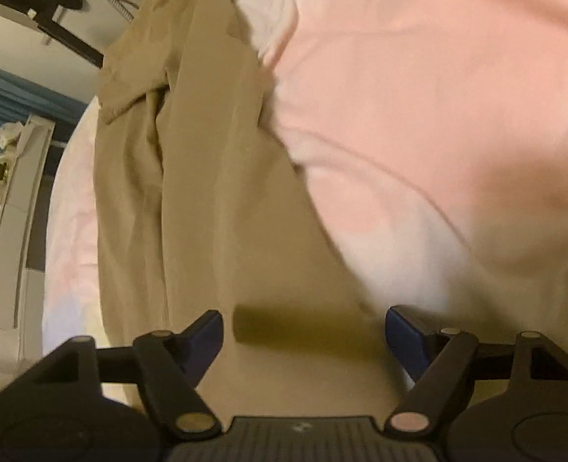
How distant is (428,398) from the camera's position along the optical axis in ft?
0.206

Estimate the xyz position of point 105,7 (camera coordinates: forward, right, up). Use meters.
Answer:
(1.262, -0.808, 0.987)

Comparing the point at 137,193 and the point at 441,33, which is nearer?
the point at 441,33

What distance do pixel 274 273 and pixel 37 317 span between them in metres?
1.294

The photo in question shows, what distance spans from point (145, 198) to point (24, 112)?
1.771 meters

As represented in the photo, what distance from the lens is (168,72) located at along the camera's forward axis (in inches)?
12.98

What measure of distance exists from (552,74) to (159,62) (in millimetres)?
362

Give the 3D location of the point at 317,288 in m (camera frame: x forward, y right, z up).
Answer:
(0.164, 0.015, -0.026)

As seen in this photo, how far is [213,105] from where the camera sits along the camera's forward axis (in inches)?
9.61

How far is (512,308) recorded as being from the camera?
4.39 inches

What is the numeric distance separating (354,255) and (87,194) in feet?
1.500

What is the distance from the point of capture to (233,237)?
0.627ft

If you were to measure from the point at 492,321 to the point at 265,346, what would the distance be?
0.097 metres

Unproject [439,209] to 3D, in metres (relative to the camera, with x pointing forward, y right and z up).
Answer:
(0.139, 0.063, 0.009)

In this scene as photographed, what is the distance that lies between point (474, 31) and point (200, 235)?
18.7 centimetres

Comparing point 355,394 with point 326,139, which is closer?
point 355,394

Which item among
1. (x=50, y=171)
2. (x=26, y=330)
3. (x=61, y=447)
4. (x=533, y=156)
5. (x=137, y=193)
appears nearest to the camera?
(x=61, y=447)

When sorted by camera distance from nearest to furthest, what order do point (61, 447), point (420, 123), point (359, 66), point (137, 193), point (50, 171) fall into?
point (61, 447)
point (420, 123)
point (359, 66)
point (137, 193)
point (50, 171)

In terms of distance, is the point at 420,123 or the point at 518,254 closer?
the point at 518,254

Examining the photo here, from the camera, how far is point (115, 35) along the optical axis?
54.98 inches

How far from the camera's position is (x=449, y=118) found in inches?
5.61

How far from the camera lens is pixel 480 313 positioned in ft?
0.396

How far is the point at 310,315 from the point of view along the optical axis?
160 mm
